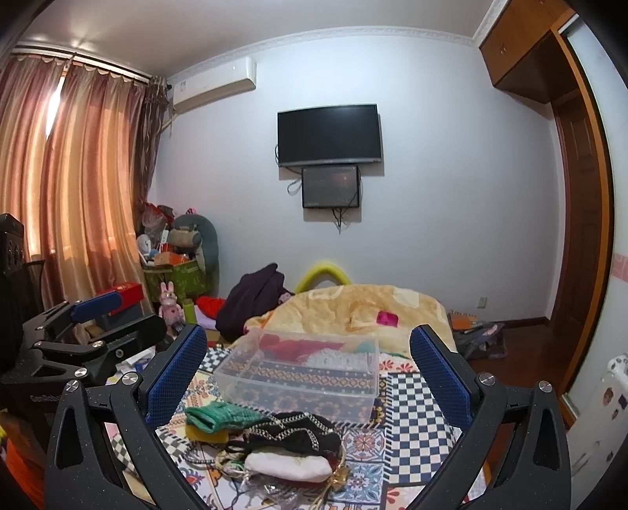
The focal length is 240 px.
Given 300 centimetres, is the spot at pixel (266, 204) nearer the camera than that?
Yes

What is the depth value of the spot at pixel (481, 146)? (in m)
1.313 metres

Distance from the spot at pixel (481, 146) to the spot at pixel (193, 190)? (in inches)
94.3 inches

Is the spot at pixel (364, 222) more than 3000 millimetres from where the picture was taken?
No

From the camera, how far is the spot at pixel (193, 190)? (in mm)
1923 millimetres

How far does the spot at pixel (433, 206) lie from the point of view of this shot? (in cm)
151.4 centimetres

